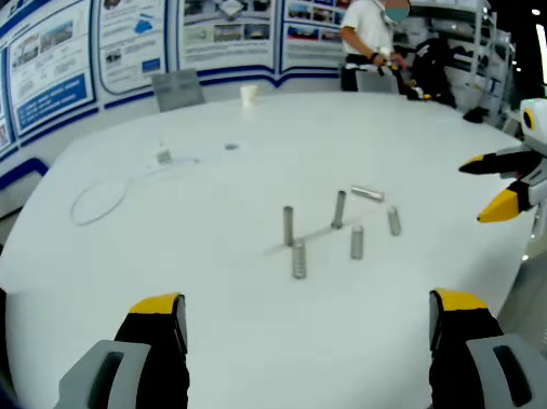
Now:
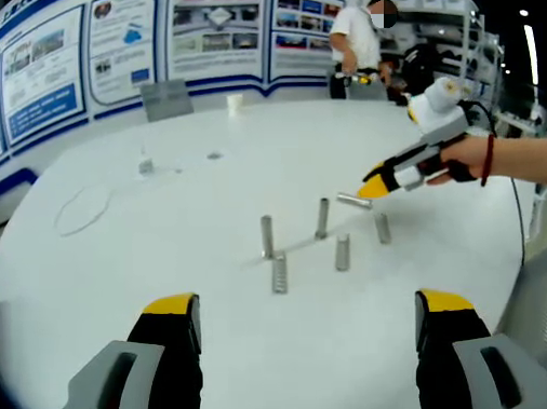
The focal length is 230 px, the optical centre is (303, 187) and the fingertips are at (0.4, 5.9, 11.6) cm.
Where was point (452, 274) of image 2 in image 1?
[457, 265]
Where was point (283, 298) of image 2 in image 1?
[300, 285]
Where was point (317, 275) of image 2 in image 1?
[333, 263]
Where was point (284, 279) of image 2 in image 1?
[303, 266]
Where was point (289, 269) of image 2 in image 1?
[307, 257]
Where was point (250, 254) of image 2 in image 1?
[269, 242]
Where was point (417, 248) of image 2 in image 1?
[427, 239]
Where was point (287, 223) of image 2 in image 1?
[305, 213]
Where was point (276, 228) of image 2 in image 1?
[296, 217]
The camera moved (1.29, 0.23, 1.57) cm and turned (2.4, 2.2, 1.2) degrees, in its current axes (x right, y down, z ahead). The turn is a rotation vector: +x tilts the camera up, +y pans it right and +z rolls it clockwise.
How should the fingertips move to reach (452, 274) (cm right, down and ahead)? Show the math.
In image 1: (457, 265)
Lens distortion: too large to triangulate
Depth by eye ≈ 23.8 cm
Right of the camera ≈ 19.4 cm
Down from the camera ≈ 11.3 cm
Offset = (right, down, depth) - fingertips = (19.4, 11.3, 23.8) - (0.4, 5.9, 11.6) = (19.0, 5.4, 12.2) cm
Between the fingers? no
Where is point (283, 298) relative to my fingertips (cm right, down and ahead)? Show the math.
In image 1: (300, 285)
Lens distortion: too large to triangulate
Depth by eye ≈ 21.9 cm
Right of the camera ≈ -2.1 cm
Down from the camera ≈ 11.5 cm
Offset = (right, down, depth) - fingertips = (-2.1, 11.5, 21.9) - (0.4, 5.9, 11.6) = (-2.5, 5.6, 10.3) cm
Between the fingers? no
